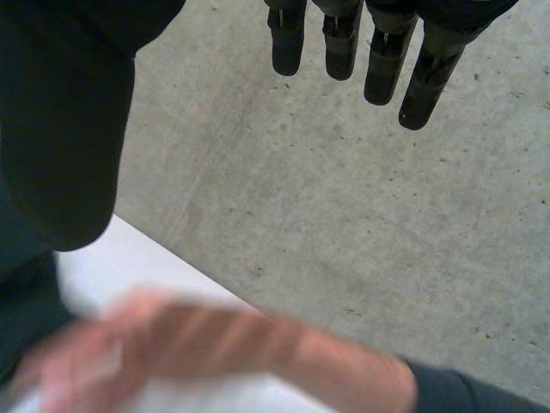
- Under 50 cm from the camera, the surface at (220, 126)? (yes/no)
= No
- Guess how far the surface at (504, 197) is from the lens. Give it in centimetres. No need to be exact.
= 60
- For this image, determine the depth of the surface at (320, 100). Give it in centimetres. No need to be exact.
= 65
